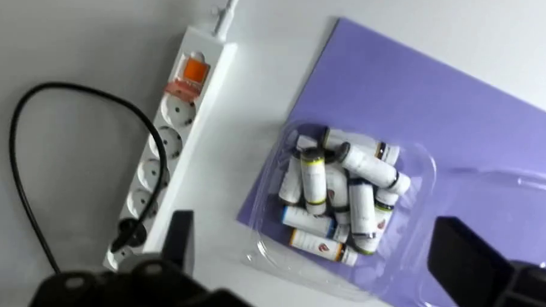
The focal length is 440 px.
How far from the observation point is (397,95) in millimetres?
472

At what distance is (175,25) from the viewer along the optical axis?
1.661ft

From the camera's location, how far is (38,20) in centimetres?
53.7

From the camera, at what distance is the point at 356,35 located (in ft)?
1.535

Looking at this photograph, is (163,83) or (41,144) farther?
(41,144)

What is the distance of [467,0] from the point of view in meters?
0.443

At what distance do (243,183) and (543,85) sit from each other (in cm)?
31.7

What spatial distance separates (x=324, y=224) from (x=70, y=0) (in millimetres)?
399

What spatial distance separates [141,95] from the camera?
53.5 centimetres

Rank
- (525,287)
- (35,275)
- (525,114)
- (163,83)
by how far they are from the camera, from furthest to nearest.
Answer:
(35,275) > (163,83) > (525,114) > (525,287)

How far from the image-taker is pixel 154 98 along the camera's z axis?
533 mm

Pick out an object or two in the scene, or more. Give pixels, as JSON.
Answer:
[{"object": "black cable", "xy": [52, 87]}]

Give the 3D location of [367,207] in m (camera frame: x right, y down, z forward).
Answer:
(0.097, 0.057, 0.470)

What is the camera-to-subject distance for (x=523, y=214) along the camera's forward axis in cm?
47.8

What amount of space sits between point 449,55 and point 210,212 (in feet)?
1.037

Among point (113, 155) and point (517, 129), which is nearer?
point (517, 129)

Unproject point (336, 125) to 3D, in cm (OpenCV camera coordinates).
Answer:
(6.8, -3.0, 49.1)

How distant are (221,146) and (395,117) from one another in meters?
0.197
